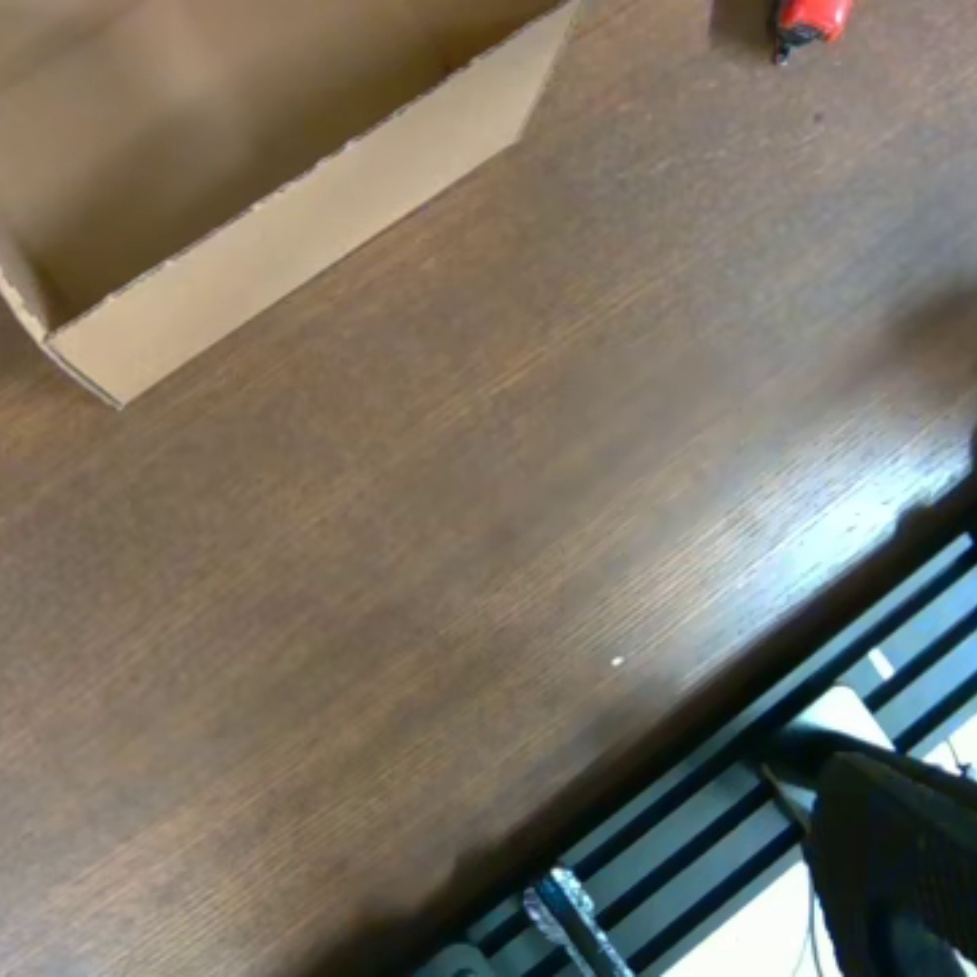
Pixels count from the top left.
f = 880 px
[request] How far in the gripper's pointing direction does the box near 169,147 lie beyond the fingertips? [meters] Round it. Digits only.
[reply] 0.30
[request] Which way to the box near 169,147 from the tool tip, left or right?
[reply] left
